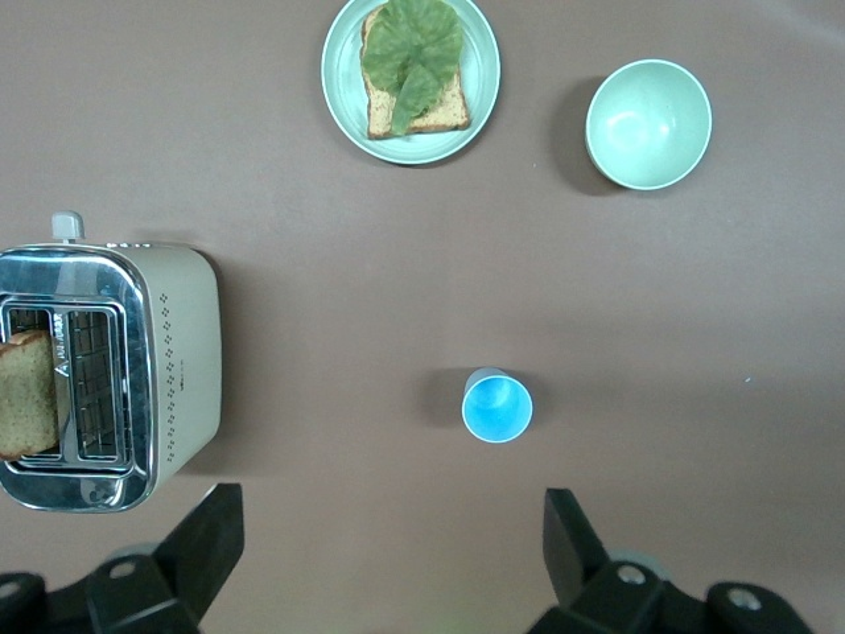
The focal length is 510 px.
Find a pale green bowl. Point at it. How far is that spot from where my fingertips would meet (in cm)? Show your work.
Where the fingertips would meet: pixel (394, 516), depth ~ 16.4 cm
Pale green bowl: pixel (650, 118), depth ~ 58.5 cm
Ahead = object depth - fingertip depth = 58.5 - 16.4 = 42.1 cm
Right of the fingertips ~ 26.8 cm
Down from the fingertips ~ -29.8 cm
Straight-line distance = sqrt(ahead**2 + right**2 + down**2) = sqrt(42.1**2 + 26.8**2 + (-29.8)**2) = 58.1 cm
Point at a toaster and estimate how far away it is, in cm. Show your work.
Pixel: (130, 311)
Edge pixels: (110, 243), (110, 510)
Size in the image = 510 - 243 = 267 px
Physical size ~ 25.2 cm
Depth = focal length * physical size / size in the image = 510 * 25.2 / 267 = 48.1 cm
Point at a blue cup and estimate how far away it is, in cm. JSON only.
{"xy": [497, 410], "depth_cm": 62.7}
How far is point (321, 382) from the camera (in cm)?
64.4
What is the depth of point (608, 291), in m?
0.63
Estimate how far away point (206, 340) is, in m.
0.57
